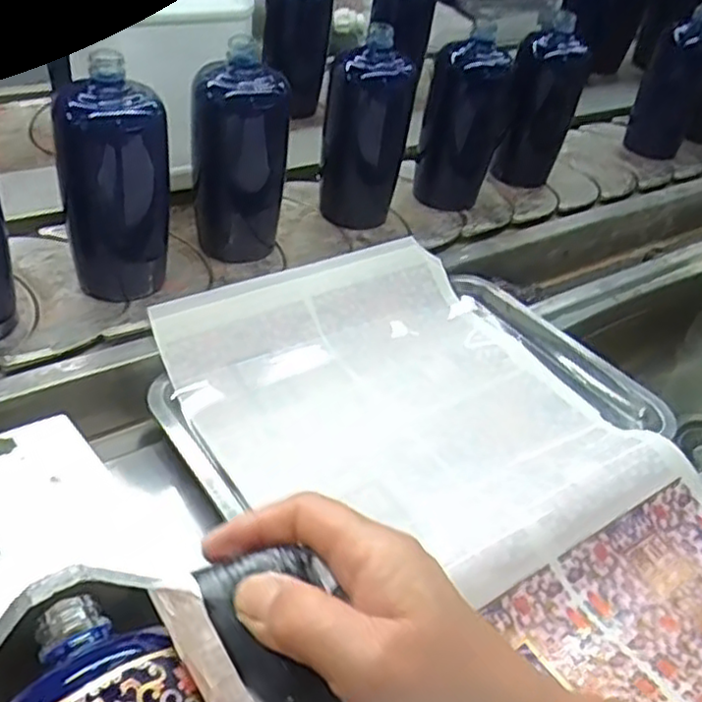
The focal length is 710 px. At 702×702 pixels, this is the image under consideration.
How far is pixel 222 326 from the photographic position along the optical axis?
0.566m

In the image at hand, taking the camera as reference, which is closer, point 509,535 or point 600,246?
point 509,535

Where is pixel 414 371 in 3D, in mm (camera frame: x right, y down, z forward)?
(53, 17, 594)

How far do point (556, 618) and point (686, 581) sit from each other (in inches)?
3.88

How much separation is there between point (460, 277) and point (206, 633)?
0.503 m

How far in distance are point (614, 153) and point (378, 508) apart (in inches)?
30.36

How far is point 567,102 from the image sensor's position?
816 millimetres

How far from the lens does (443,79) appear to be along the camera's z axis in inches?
29.53

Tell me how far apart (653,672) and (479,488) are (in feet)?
0.491

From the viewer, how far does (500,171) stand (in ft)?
2.944

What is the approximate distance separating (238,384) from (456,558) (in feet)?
0.717

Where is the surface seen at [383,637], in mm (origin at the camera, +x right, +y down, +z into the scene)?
(10, 89, 222)

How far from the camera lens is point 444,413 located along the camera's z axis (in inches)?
21.88

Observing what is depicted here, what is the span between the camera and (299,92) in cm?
92.5

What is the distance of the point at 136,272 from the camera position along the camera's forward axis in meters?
0.604

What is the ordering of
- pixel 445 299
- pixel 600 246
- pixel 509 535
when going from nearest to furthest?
pixel 509 535 → pixel 445 299 → pixel 600 246

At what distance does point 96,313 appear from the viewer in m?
0.593

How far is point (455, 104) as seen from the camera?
0.754m

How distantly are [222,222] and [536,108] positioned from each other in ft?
1.344

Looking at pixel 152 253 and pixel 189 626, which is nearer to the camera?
pixel 189 626

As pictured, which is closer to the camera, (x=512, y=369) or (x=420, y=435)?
(x=420, y=435)

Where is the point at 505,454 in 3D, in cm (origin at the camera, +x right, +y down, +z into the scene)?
(11.4, 7.6, 52.5)

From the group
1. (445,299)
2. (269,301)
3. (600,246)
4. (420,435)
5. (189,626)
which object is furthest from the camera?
(600,246)
